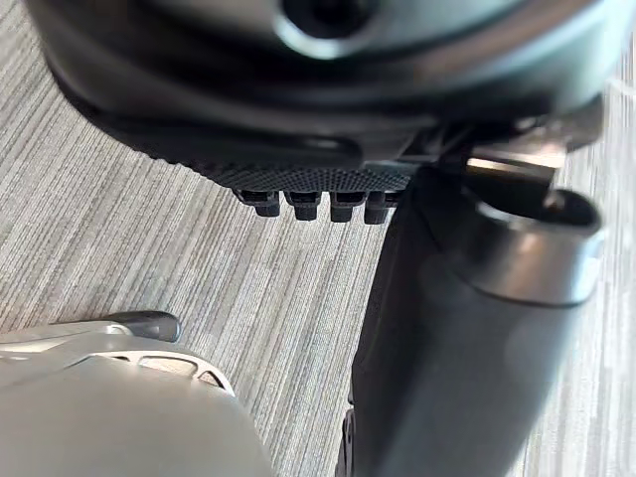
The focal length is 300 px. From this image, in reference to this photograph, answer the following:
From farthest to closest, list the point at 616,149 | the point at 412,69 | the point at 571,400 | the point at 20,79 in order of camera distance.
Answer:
1. the point at 616,149
2. the point at 571,400
3. the point at 20,79
4. the point at 412,69

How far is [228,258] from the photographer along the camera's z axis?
1.908ft

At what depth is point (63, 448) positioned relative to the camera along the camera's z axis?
0.139m

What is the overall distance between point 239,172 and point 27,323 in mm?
631

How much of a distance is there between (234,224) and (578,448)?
3.504ft

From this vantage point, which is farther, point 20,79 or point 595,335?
point 595,335

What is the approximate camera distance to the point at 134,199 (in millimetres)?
544

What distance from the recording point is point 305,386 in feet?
1.952

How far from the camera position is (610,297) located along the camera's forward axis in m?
0.887

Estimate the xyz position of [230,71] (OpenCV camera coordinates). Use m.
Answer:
(-0.014, -0.026, 0.041)

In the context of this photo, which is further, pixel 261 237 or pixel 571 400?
pixel 571 400

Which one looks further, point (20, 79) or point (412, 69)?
point (20, 79)

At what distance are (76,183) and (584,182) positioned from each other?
1.320 m

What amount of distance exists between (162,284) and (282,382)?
292 mm

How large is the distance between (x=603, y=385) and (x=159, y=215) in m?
1.228

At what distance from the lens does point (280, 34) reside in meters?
0.038

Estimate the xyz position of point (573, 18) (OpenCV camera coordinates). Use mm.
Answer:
(32, -32, 38)

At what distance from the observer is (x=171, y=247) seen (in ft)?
1.812

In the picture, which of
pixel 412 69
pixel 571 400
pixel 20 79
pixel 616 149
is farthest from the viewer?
pixel 616 149

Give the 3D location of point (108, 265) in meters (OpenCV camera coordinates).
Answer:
(-0.388, 0.018, 0.518)

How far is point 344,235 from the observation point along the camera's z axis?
66.4 centimetres

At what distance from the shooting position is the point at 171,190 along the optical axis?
0.566 meters

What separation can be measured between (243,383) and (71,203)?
44.5 cm
